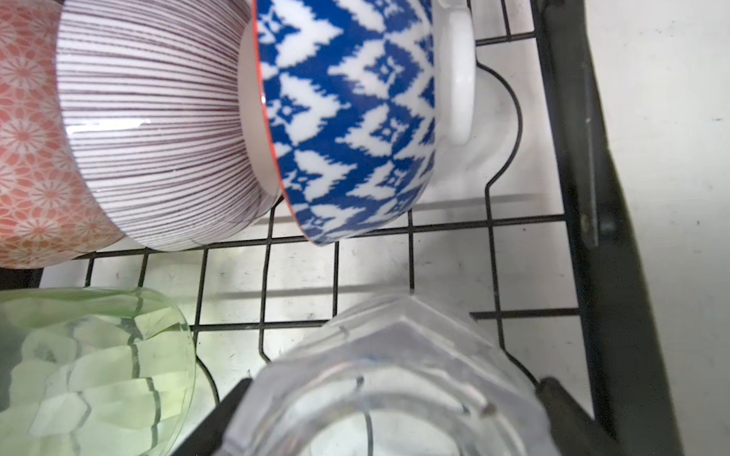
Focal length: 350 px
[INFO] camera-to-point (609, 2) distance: 18 centimetres
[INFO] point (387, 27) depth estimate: 9 centimetres
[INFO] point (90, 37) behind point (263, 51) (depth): 2 centimetres
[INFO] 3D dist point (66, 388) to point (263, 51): 12 centimetres
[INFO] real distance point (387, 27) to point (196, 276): 15 centimetres
